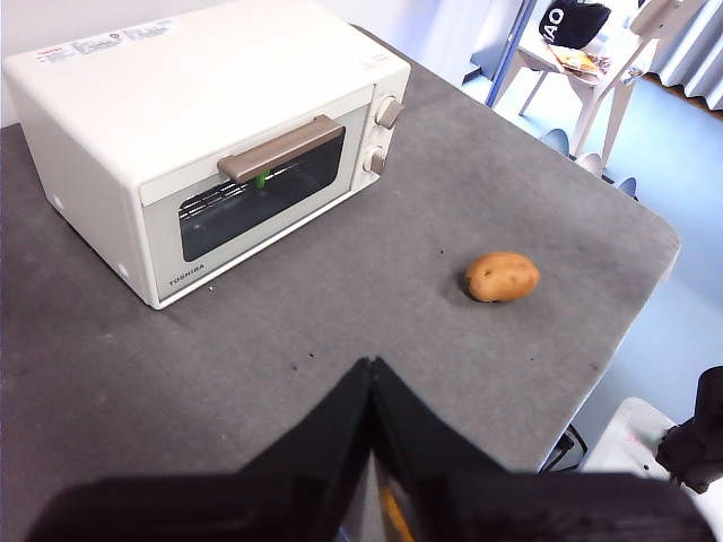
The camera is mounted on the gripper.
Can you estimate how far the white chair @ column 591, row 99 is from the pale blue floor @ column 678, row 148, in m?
1.081 m
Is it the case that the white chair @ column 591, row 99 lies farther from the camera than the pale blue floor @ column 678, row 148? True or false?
false
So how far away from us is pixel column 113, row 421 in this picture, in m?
0.481 m
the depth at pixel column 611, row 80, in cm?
178.4 cm
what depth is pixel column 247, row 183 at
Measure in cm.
51.1 cm
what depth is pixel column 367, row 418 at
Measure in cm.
11.0 cm
